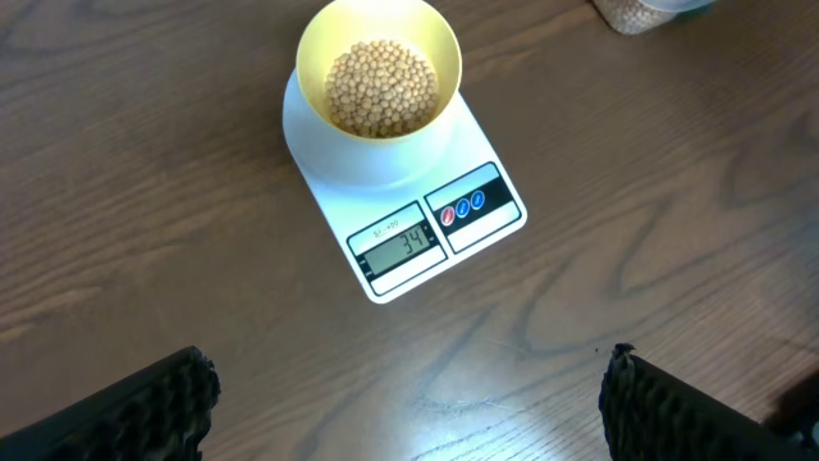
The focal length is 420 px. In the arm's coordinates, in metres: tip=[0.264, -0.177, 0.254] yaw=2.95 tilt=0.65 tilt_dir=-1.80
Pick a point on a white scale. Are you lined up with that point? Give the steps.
White scale: pixel (413, 226)
Where the gripper would land, going straight down: (402, 329)
Error right in the picture ≈ 0.008 m
Error up in the picture ≈ 0.084 m
Picture right, in the arm's axes = (cos(yaw), sin(yaw)) = (cos(2.95), sin(2.95)) = (-0.982, 0.190)
Picture up, in the arm's axes = (-sin(yaw), cos(yaw)) = (-0.190, -0.982)
Move = error right × picture right + error up × picture up = 0.008 × (-0.982, 0.190) + 0.084 × (-0.190, -0.982) = (-0.024, -0.081) m
New position = tip + move = (0.264, -0.177) + (-0.024, -0.081) = (0.240, -0.258) m
Length of the move = √((-0.024)² + (-0.081)²) = 0.084 m
Lined up (within 0.02 m)? 0.084 ≥ 0.02, so no
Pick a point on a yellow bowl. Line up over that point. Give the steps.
Yellow bowl: pixel (353, 21)
Where the gripper would land, going straight down: (402, 329)
Error right in the picture ≈ -0.042 m
Error up in the picture ≈ 0.236 m
Picture right, in the arm's axes = (cos(yaw), sin(yaw)) = (cos(2.95), sin(2.95)) = (-0.982, 0.190)
Picture up, in the arm's axes = (-sin(yaw), cos(yaw)) = (-0.190, -0.982)
Move = error right × picture right + error up × picture up = -0.042 × (-0.982, 0.190) + 0.236 × (-0.190, -0.982) = (-0.004, -0.240) m
New position = tip + move = (0.264, -0.177) + (-0.004, -0.240) = (0.260, -0.417) m
Length of the move = √((-0.004)² + (-0.240)²) = 0.240 m
Lined up before the move (within 0.02 m)? 0.240 ≥ 0.02, so no
